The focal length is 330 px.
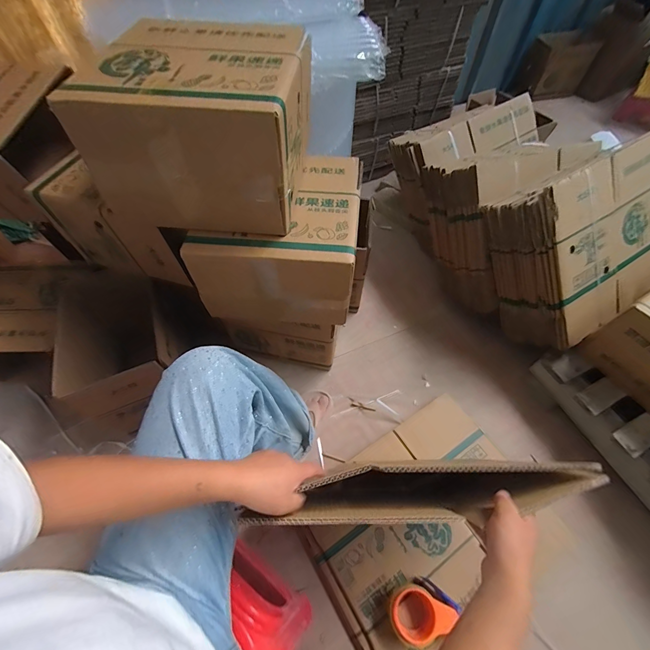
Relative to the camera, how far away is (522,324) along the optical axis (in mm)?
888

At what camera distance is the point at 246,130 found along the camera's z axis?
0.416 meters

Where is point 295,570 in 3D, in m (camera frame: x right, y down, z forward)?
(-0.065, 0.547, 0.728)

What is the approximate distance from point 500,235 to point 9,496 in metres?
0.985

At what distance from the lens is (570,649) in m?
0.654

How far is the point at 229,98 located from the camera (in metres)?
0.413

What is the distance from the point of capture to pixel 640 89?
1548mm

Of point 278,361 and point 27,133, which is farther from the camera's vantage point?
point 278,361

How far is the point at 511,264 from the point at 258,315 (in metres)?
0.665

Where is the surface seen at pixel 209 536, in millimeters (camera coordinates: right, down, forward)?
(-154, 282, 436)

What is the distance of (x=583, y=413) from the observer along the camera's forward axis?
79.5 centimetres

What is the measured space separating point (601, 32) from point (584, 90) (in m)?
0.238

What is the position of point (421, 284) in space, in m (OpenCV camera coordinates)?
(0.350, -0.148, 1.182)

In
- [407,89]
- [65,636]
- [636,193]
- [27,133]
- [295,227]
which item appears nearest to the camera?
[65,636]

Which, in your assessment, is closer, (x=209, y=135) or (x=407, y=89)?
(x=209, y=135)

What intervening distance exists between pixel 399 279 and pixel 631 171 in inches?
24.74

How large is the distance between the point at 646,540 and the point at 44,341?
1.441 m

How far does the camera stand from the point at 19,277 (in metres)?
0.893

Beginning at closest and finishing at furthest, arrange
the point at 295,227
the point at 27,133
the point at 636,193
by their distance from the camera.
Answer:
the point at 295,227 < the point at 27,133 < the point at 636,193

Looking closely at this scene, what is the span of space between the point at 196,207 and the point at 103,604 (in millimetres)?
512

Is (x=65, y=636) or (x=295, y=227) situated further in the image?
(x=295, y=227)

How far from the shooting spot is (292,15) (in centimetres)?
77.1

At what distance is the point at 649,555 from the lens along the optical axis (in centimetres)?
68.4
